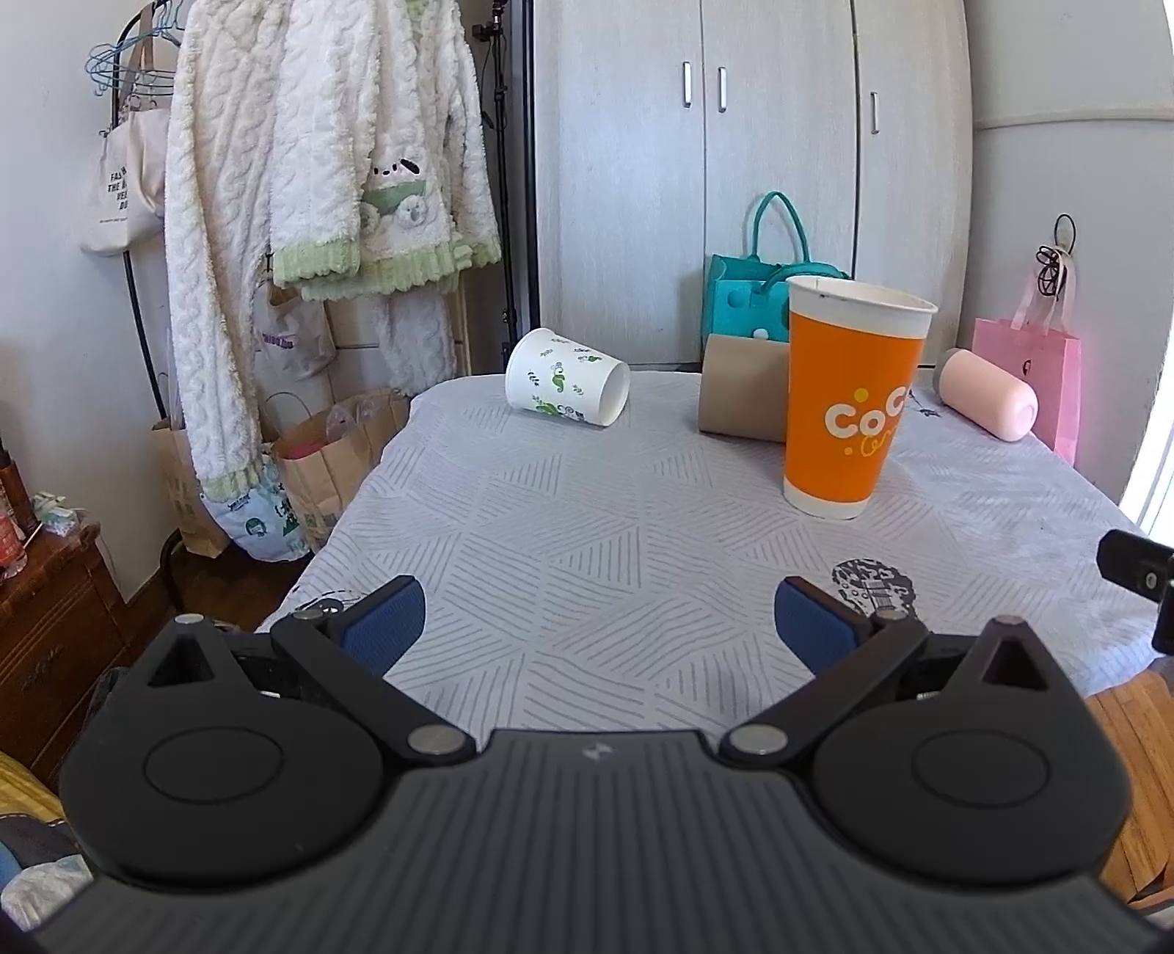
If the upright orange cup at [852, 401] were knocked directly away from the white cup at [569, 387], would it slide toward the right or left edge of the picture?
right

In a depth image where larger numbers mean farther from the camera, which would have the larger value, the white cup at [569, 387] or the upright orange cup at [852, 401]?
the white cup

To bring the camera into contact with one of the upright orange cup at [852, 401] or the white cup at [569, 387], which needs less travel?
the upright orange cup

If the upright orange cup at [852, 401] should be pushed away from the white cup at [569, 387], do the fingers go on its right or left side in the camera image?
left

